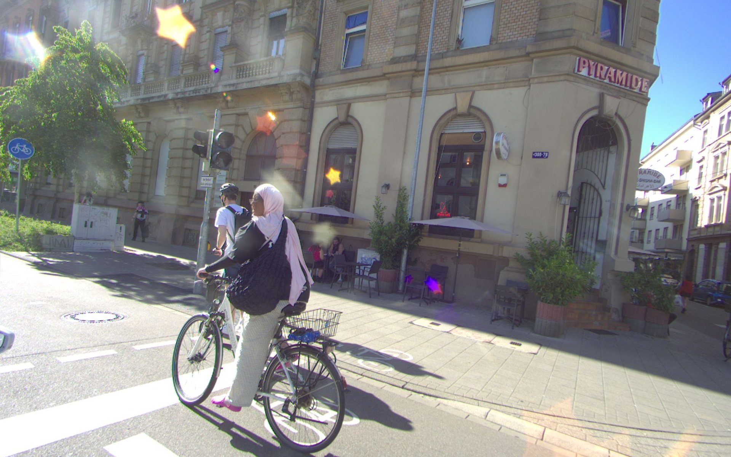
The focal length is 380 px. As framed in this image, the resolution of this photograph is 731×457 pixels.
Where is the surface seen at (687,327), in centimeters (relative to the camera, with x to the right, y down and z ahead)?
(997, 265, 1168)

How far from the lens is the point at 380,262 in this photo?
933cm

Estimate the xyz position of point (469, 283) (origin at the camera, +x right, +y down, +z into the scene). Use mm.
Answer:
(2696, 1147, 9892)

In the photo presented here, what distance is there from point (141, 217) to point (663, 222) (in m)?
49.0

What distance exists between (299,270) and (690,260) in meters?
43.2

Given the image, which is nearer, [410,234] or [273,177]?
[410,234]

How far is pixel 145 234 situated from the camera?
1641cm

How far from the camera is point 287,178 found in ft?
43.6

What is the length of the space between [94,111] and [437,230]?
1249 cm

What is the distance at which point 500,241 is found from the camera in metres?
9.51

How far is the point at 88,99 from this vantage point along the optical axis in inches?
484

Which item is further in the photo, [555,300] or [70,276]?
[70,276]

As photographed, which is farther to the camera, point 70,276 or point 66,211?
point 66,211

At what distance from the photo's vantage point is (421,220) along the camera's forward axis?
10.7 metres

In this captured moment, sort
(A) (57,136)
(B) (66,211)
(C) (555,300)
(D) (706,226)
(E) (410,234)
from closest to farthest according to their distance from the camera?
1. (C) (555,300)
2. (E) (410,234)
3. (A) (57,136)
4. (B) (66,211)
5. (D) (706,226)

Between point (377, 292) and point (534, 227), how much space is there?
13.9 ft

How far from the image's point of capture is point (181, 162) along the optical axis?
16.8 metres

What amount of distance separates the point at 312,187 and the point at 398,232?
4.29 metres

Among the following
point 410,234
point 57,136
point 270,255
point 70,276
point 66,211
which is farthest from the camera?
point 66,211

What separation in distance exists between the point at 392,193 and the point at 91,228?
32.0 feet

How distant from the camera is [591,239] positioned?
1009cm

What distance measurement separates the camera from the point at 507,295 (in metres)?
7.62

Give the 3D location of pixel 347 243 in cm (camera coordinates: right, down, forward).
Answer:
(-63, 13, 1206)
